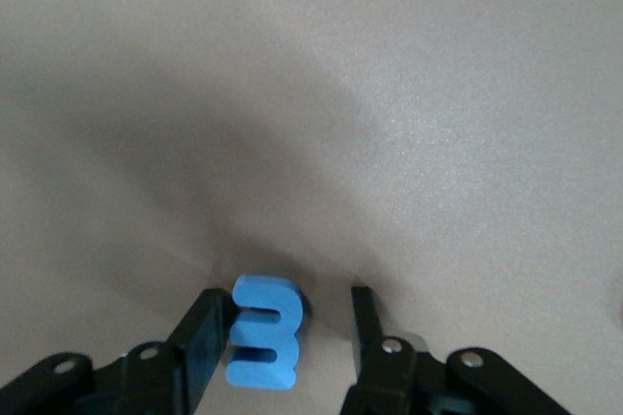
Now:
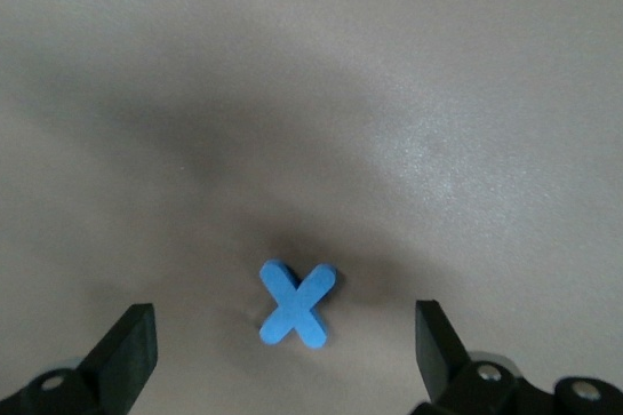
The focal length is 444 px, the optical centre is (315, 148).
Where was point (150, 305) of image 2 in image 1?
on the gripper
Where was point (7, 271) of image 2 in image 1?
out of view
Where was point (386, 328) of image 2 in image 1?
out of view
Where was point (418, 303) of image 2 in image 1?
on the gripper
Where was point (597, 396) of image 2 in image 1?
on the gripper
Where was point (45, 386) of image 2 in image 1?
on the gripper
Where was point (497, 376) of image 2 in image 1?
on the gripper
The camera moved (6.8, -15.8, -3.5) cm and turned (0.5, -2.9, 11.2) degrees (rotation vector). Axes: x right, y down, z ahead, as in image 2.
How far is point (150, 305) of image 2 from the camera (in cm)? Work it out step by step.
Same point in image 1: it moves with the camera, so can't triangulate
Depth by eye ≈ 14.6 cm
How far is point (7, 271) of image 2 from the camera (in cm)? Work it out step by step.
Same point in image 1: out of view, so can't triangulate
Depth by eye ≈ 18.0 cm
